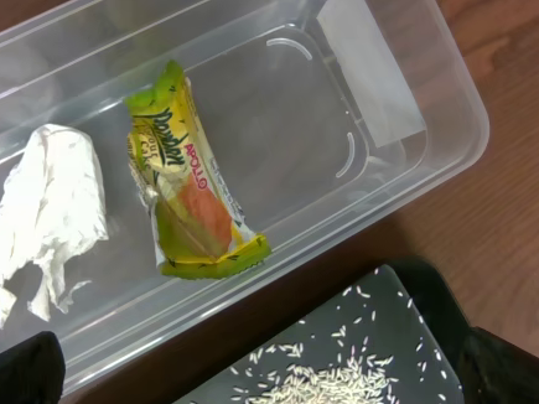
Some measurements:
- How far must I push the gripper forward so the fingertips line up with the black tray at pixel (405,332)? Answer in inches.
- approximately 5.6 inches
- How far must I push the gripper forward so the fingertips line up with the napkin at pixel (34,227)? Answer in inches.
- approximately 4.9 inches
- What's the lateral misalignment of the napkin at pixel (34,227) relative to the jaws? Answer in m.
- left: 0.120 meters
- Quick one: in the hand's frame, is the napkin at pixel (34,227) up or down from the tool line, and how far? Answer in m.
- down: 0.024 meters
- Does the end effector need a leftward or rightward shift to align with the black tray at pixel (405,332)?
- right
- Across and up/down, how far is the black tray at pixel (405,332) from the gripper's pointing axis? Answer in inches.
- right: 4.0 inches; down: 4.4 inches
